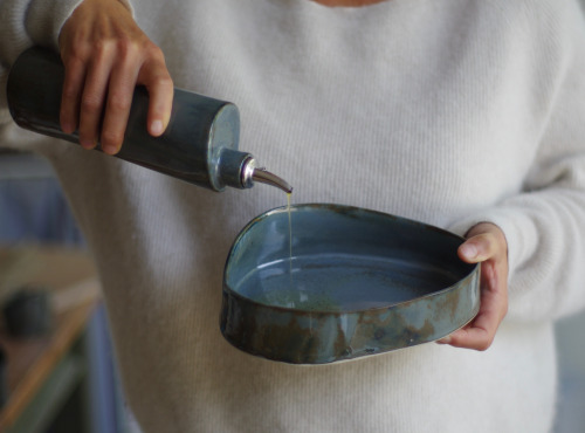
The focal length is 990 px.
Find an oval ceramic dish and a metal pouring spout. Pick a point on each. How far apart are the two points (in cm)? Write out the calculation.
Oval ceramic dish: pixel (342, 284), depth: about 81.7 cm
Metal pouring spout: pixel (270, 179), depth: about 76.9 cm
Difference across the image: about 10.3 cm
Depth difference = 81.7 - 76.9 = 4.8 cm
Total distance = sqrt(difference across the image^2 + depth difference^2) = sqrt(10.3^2 + 4.8^2) = 11.4 cm
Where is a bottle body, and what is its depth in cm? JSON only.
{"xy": [164, 153], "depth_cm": 75.8}
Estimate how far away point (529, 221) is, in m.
0.866
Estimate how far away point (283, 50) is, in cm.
94.4
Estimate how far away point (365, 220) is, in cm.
83.0
